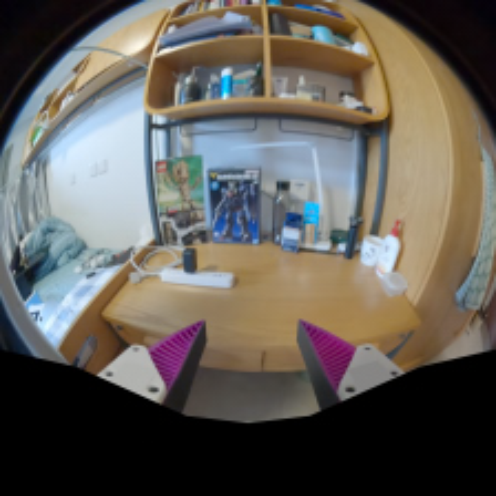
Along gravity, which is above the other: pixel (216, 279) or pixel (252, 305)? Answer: Pixel (216, 279)
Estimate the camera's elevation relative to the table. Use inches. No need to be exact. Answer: ~13 inches
